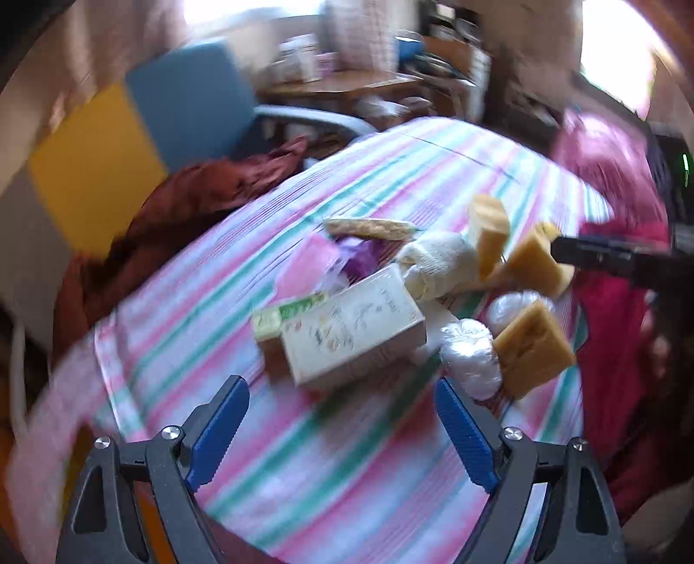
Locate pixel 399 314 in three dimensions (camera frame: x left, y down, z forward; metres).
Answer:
(-0.040, 0.008, 0.179)

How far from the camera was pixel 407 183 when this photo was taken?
0.376 metres

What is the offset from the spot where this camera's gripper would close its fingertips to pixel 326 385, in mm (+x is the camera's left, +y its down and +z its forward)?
(11, 28, 69)

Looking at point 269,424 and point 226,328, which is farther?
point 226,328

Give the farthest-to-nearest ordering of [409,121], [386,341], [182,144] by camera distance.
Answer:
[409,121]
[182,144]
[386,341]

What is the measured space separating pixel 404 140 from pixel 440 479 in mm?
566

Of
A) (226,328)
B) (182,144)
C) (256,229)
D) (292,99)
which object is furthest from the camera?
(292,99)

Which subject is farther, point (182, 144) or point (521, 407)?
point (182, 144)

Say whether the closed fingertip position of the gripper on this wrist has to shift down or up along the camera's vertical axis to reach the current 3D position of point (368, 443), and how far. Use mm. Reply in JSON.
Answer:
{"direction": "down", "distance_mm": 77}

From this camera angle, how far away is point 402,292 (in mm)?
185

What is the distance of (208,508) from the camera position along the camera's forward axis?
0.528 ft

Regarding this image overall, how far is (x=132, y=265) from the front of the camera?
35.0 cm

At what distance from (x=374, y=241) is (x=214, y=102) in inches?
31.00

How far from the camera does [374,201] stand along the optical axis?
0.355 metres

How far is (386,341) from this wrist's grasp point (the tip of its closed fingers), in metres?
0.056

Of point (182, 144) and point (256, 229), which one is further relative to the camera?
point (182, 144)

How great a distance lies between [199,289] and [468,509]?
1.186 feet

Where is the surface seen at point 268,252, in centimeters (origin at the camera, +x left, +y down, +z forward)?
(9.0, -6.3, 31.7)

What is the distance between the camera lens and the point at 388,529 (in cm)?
14.9

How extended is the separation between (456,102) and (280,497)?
2.163 meters

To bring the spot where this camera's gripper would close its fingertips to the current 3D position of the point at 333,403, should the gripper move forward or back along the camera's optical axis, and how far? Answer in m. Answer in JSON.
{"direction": "forward", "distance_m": 0.083}

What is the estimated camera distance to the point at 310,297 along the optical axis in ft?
0.788

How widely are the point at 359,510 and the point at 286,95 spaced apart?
1189mm

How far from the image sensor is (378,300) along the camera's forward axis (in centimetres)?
18.8

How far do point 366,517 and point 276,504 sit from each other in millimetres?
72

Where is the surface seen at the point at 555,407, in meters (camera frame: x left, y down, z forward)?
(-0.204, 0.099, 0.179)

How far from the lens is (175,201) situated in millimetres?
389
